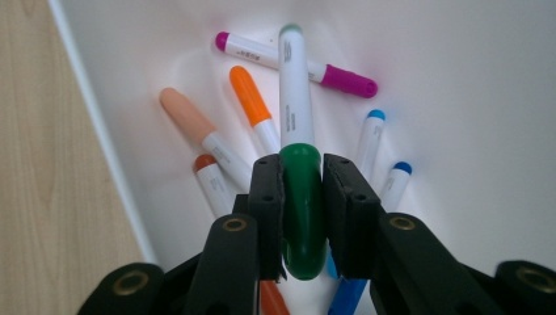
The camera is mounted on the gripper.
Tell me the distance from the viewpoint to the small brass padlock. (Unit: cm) small brass padlock not visible
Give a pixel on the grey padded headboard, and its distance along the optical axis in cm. no grey padded headboard visible
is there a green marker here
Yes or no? yes
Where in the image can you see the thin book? not in this picture
